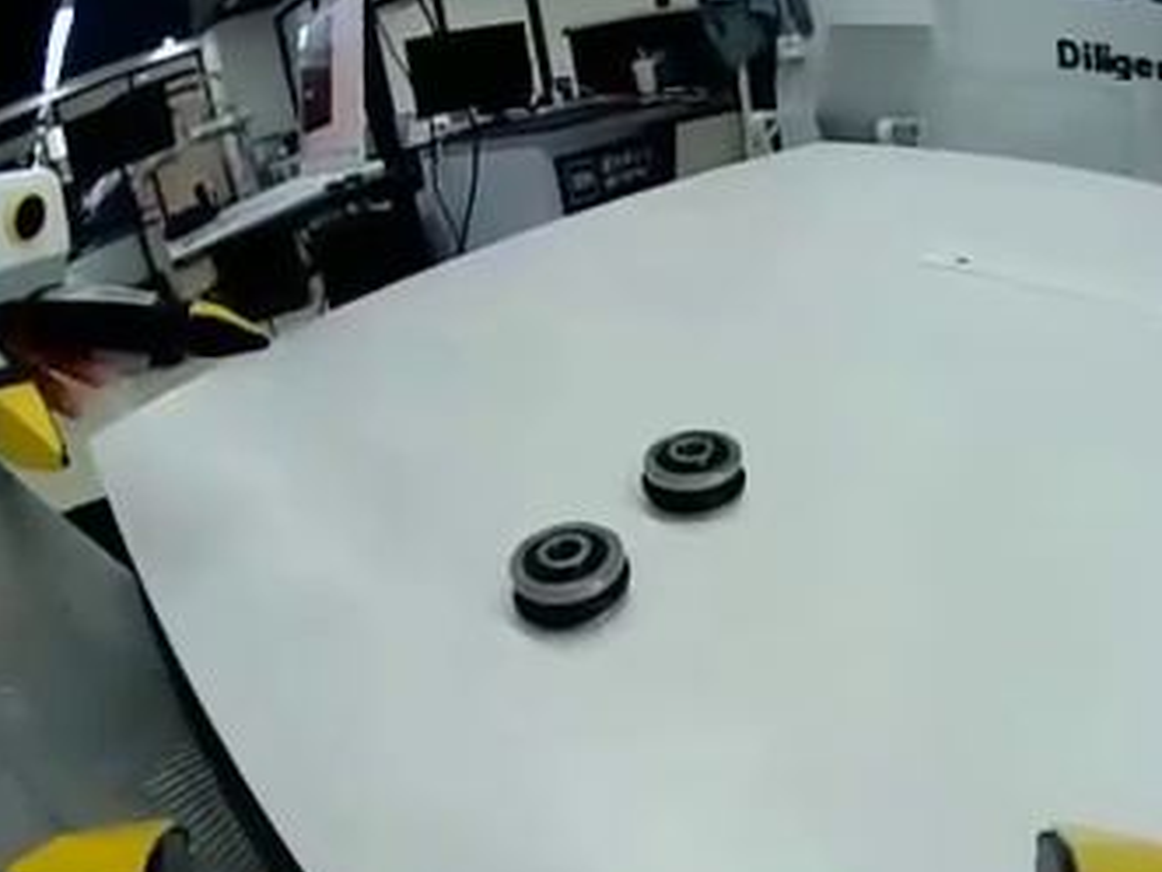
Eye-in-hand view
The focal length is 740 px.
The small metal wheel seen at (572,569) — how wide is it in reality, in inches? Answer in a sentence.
For the small metal wheel seen at (572,569), the width is 1.6 in.
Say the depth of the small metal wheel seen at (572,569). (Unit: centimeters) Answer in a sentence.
The estimated depth of the small metal wheel seen at (572,569) from the camera is 25.6 cm.
